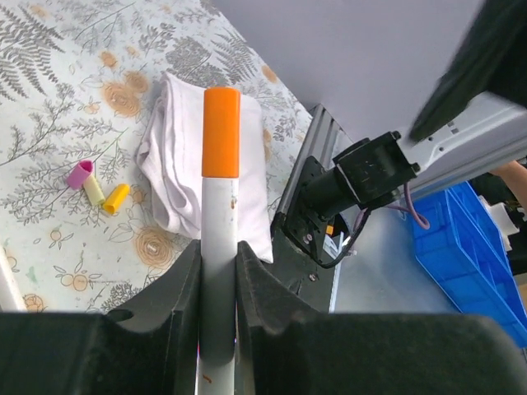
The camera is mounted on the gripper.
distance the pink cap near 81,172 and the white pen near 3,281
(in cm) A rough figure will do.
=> They're about 10 centimetres apart.
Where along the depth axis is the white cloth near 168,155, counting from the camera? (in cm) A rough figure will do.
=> About 37 centimetres from the camera.
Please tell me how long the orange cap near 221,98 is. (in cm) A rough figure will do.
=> 3 centimetres or so.
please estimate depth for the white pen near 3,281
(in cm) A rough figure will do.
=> The white pen near 3,281 sits about 23 centimetres away.
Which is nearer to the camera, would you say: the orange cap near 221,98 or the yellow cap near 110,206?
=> Going with the orange cap.
